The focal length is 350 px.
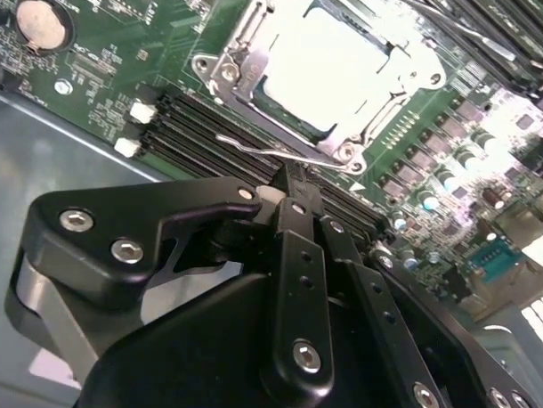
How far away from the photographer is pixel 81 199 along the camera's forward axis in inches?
2.97

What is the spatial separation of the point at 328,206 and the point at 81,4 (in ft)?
0.502

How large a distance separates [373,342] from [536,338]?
0.535 ft

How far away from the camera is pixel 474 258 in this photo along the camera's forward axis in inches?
8.70

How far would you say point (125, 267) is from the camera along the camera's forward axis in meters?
0.066

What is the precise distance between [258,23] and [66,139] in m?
0.110

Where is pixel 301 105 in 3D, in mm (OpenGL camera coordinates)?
(14, 46, -166)

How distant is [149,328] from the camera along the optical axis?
63mm

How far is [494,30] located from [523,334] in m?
0.155

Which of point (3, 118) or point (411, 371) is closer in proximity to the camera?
point (411, 371)

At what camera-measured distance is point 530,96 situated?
6.11 inches

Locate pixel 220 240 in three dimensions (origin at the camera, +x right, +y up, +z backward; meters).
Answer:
(-0.015, -0.011, -0.106)

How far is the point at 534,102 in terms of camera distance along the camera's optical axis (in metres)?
0.153

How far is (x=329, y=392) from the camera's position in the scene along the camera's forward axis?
65 mm

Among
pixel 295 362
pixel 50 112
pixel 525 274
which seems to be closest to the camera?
pixel 295 362

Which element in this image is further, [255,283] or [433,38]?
[433,38]

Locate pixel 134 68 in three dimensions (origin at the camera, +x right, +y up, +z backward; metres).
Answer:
(-0.064, 0.064, -0.165)

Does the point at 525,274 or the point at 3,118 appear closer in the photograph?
the point at 3,118

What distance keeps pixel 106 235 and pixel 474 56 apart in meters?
0.169

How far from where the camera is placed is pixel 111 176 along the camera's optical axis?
0.587ft

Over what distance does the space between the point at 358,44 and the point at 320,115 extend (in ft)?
0.114

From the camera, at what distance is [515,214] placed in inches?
7.78

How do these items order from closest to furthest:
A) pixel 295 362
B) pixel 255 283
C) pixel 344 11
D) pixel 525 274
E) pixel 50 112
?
pixel 295 362 < pixel 255 283 < pixel 344 11 < pixel 50 112 < pixel 525 274
